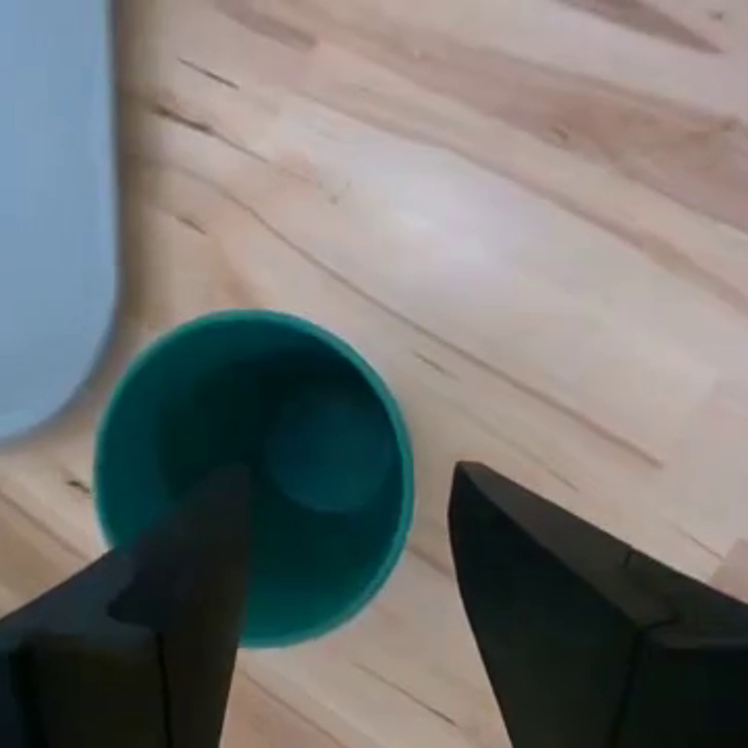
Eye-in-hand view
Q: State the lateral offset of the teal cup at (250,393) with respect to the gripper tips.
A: 2.4 centimeters to the left
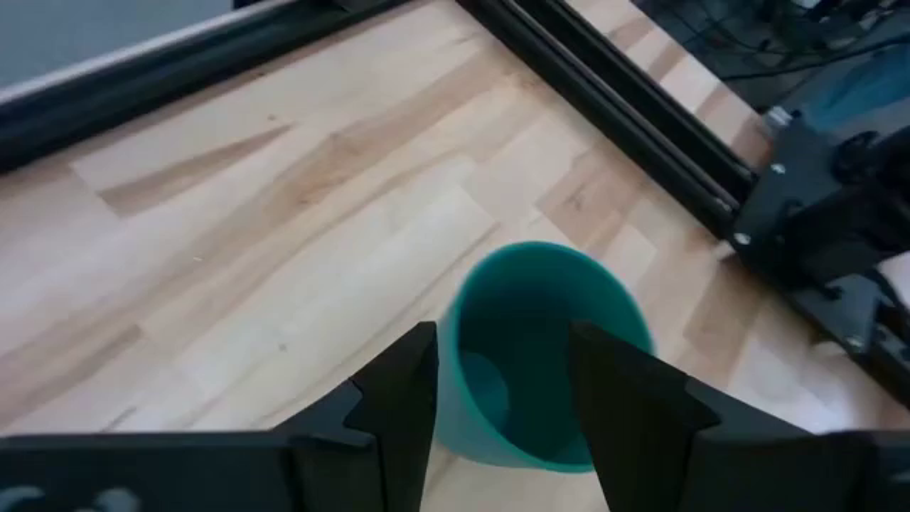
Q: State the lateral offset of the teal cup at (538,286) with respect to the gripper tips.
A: 2.2 centimeters to the right
